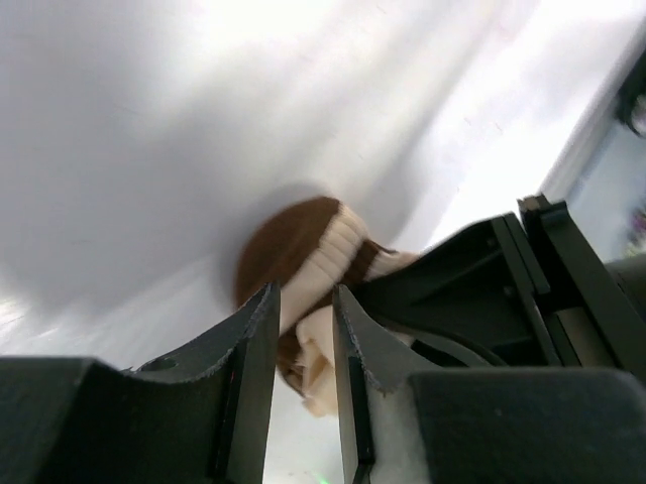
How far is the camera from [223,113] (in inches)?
5.65

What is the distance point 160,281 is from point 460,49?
0.663ft

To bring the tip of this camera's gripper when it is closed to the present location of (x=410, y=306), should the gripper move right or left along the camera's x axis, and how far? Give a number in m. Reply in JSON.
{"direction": "right", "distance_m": 0.044}

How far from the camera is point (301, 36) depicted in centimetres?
15.3

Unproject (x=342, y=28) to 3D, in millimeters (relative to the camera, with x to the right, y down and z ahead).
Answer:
(9, -91, 165)

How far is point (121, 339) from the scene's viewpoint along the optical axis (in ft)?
0.484

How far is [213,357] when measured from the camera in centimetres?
7.9

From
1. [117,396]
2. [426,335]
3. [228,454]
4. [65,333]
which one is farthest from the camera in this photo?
[426,335]

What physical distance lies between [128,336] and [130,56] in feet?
0.321

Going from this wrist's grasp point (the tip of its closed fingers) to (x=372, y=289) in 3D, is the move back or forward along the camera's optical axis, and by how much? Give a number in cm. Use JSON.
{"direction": "forward", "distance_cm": 3.7}

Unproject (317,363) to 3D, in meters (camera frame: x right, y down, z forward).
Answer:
(-0.002, 0.052, 0.172)

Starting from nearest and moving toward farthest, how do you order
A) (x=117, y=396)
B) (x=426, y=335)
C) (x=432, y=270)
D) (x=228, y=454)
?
(x=117, y=396), (x=228, y=454), (x=426, y=335), (x=432, y=270)

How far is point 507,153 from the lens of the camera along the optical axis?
0.309 meters

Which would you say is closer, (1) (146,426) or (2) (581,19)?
(1) (146,426)

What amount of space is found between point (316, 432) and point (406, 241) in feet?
0.461

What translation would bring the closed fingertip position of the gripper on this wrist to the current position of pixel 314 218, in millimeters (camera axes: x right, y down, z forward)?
(3, -29, 27)

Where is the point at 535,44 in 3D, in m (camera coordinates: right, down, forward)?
(0.153, -0.143, 0.279)

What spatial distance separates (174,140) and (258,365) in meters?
0.082

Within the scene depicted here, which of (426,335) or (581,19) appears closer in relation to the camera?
(426,335)

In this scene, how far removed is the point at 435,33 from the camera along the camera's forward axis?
0.205m

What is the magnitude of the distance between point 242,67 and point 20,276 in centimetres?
10.0

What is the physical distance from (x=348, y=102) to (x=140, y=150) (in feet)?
0.314

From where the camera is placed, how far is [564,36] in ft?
1.004

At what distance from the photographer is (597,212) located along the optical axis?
0.557 metres

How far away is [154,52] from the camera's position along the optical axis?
122mm

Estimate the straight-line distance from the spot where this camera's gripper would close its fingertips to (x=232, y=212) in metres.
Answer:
0.045

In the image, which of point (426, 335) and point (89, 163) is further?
point (426, 335)
